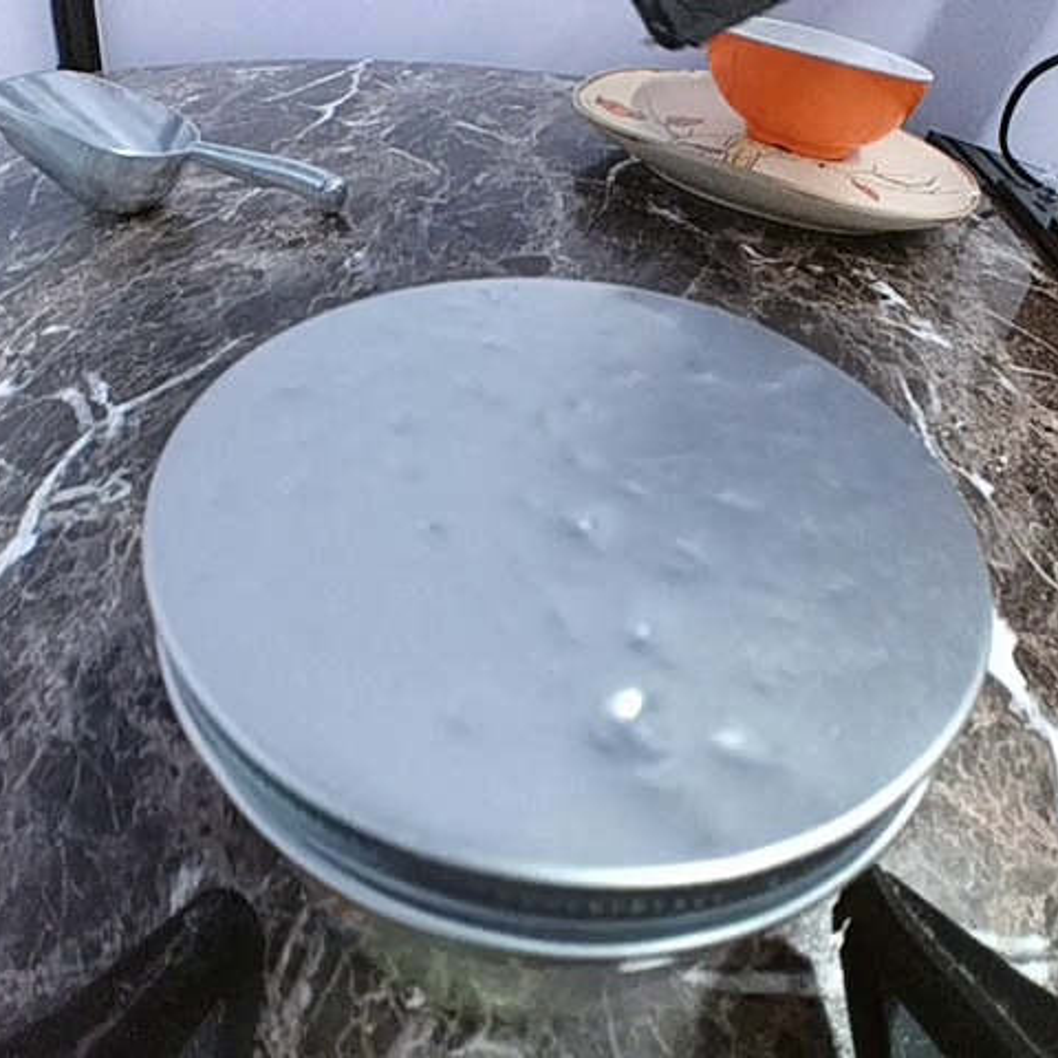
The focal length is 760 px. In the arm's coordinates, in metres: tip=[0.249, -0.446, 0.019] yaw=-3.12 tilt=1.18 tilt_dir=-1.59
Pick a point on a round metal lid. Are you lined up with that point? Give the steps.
Round metal lid: pixel (565, 583)
Where the gripper would land if lowered straight down: (552, 934)
Offset right in the picture ≈ -0.005 m
Offset up in the picture ≈ 0.014 m
Picture right, in the arm's axes = (cos(yaw), sin(yaw)) = (cos(-3.12), sin(-3.12)) = (-1.000, -0.022)
Picture up, in the arm's axes = (-sin(yaw), cos(yaw)) = (0.022, -1.000)
Move = offset right × picture right + offset up × picture up = -0.005 × (-1.000, -0.022) + 0.014 × (0.022, -1.000) = (0.005, -0.014) m
Goal = tip + move = (0.249, -0.446) + (0.005, -0.014) = (0.254, -0.460) m
Length of the move = √(0.005² + (-0.014)²) = 0.015 m
Lined up (within 0.02 m)? 0.015 < 0.02, so yes
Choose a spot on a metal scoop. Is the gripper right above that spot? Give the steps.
Metal scoop: pixel (104, 142)
Where the gripper would land if lowered straight down: (552, 934)
Offset right in the picture ≈ -0.172 m
Offset up in the picture ≈ 0.246 m
Picture right, in the arm's axes = (cos(yaw), sin(yaw)) = (cos(-3.12), sin(-3.12)) = (-1.000, -0.022)
Picture up, in the arm's axes = (-sin(yaw), cos(yaw)) = (0.022, -1.000)
Move = offset right × picture right + offset up × picture up = -0.172 × (-1.000, -0.022) + 0.246 × (0.022, -1.000) = (0.177, -0.242) m
Goal = tip + move = (0.249, -0.446) + (0.177, -0.242) = (0.426, -0.688) m
Length of the move = √(0.177² + (-0.242)²) = 0.300 m
Lined up (within 0.02 m)? 0.300 ≥ 0.02, so no
